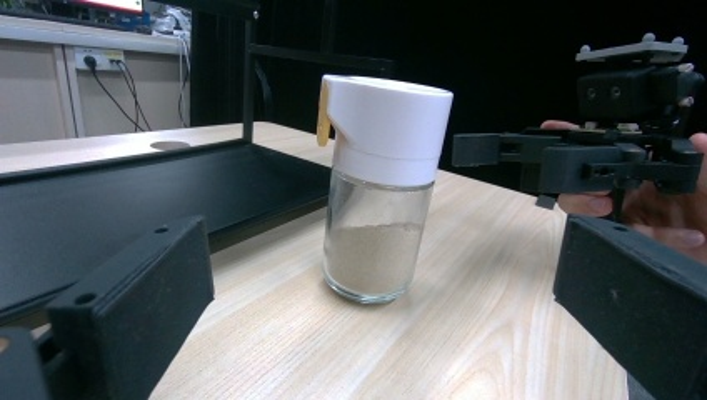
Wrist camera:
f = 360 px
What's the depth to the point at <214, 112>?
153.7cm
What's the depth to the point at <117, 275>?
6.4cm
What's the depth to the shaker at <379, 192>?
20.0cm
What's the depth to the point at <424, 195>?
21.1cm
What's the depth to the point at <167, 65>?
165.4cm
